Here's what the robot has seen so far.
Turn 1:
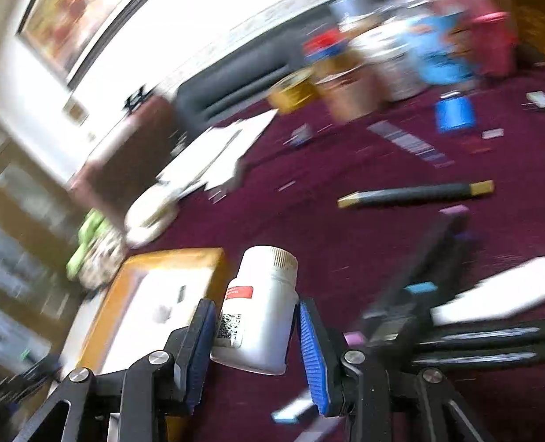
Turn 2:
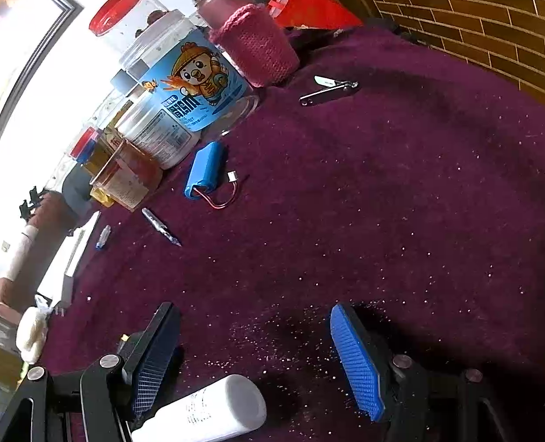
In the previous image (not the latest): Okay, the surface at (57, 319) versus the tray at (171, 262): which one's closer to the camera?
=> the tray at (171, 262)
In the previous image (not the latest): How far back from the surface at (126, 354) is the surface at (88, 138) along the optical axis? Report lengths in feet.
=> 6.1 feet
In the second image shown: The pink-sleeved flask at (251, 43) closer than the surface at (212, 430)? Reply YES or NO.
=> NO
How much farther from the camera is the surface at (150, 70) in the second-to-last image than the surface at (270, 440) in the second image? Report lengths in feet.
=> 4.9 feet
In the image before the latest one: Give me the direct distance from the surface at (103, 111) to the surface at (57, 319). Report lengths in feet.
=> 7.5 feet
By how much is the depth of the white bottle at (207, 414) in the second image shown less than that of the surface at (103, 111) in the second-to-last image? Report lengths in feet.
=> 5.9 feet
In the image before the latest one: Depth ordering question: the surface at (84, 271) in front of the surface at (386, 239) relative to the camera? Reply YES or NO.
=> NO
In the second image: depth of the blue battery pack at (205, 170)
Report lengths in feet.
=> 0.8 feet
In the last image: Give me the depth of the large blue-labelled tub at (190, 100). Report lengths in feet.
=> 0.9 feet
